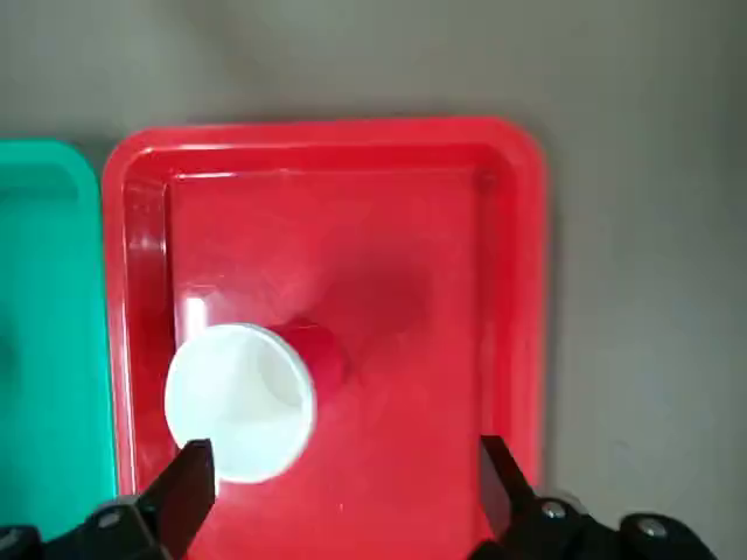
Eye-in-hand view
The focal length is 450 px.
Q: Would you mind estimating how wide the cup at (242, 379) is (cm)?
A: about 6.9 cm
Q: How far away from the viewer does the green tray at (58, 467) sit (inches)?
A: about 13.0 in
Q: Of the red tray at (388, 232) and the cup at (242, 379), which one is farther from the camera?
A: the red tray
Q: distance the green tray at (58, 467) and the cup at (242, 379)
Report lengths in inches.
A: about 9.4 in
